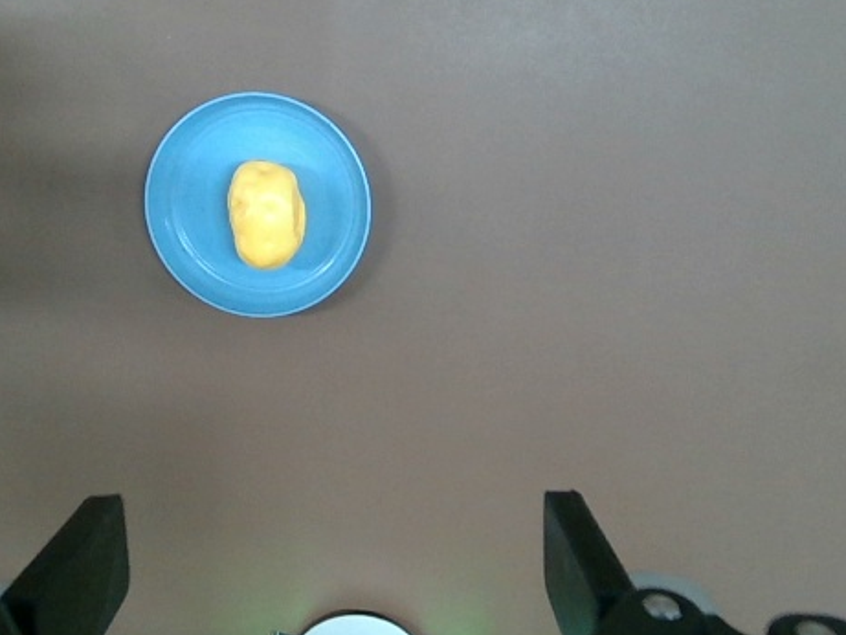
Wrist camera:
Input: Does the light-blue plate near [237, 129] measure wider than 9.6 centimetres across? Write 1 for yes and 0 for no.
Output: 1
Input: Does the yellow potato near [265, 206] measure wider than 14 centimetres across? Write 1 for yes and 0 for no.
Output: 0
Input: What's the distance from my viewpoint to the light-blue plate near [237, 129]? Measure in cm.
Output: 62.0
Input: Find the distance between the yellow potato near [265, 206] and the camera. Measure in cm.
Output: 58.4
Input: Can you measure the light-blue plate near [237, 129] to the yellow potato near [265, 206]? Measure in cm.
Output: 8.3
